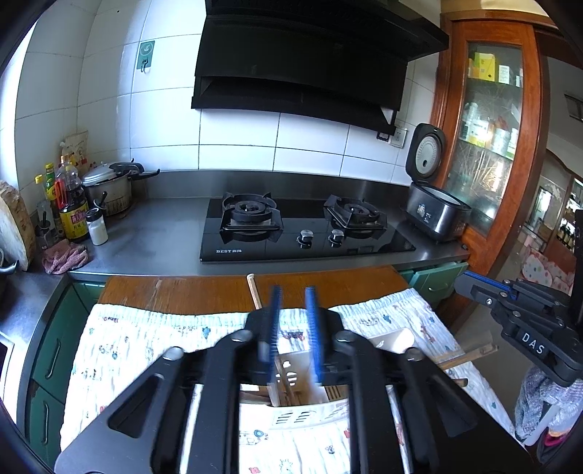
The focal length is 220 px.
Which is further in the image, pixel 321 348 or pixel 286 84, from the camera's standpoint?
pixel 286 84

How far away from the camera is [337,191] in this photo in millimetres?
1066

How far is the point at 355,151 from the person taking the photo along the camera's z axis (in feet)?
3.298

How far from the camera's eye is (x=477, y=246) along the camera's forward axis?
0.800m

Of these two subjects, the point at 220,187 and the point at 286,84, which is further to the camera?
the point at 220,187

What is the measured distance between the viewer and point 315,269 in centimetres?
60.1

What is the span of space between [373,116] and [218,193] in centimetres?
77.9

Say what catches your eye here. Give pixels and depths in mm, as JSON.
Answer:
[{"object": "cream utensil holder", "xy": [291, 375], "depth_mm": 225}, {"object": "patterned cloth", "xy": [145, 346], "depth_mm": 295}]

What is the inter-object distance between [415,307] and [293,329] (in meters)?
0.307

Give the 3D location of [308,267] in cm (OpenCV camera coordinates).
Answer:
(3.7, 8.5, 60.3)

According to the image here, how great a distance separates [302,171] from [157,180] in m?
0.652

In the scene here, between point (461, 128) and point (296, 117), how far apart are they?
0.893 metres

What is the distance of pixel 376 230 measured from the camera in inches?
34.02

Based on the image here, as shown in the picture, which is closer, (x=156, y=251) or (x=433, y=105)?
(x=156, y=251)

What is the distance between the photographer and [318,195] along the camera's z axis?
3.449ft

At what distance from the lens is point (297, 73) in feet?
2.242

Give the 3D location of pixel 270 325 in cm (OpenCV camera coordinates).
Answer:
(-1.0, 3.7, 8.7)

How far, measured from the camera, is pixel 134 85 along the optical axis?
0.588 meters
